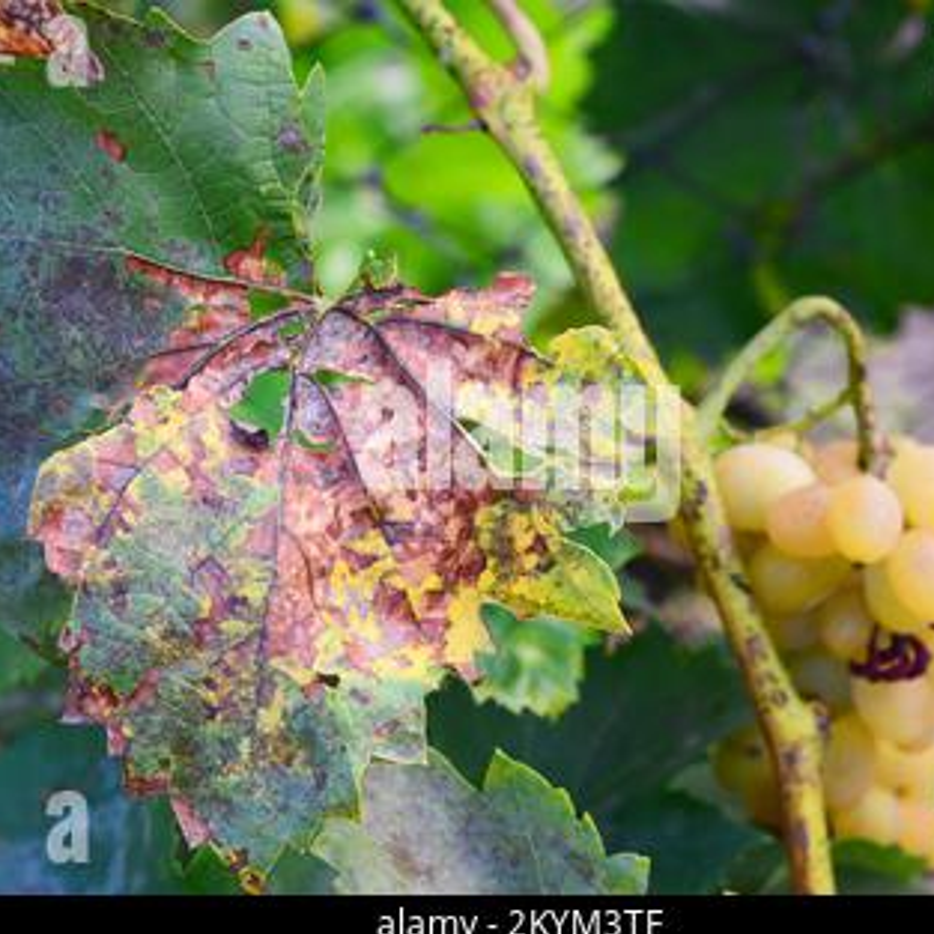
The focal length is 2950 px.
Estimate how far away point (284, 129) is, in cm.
61.6
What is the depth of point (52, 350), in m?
0.621
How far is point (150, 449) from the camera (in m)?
0.603
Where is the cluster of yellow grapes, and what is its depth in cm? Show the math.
Pixel: (878, 619)
Edges: (884, 842), (893, 443)
Span in pixels = √((893 − 884)² + (842 − 443)²) = 399 px
Actual span ≈ 9.6 cm
Depth = focal length × actual span ÷ span in pixels = 2950 × 9.6 ÷ 399 = 71.0 cm
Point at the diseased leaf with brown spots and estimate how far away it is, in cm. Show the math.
Pixel: (311, 553)
Edges: (114, 744), (604, 332)
Span in pixels = √((604 − 114)² + (744 − 332)²) = 640 px
Actual span ≈ 13.0 cm
Depth = focal length × actual span ÷ span in pixels = 2950 × 13.0 ÷ 640 = 59.9 cm
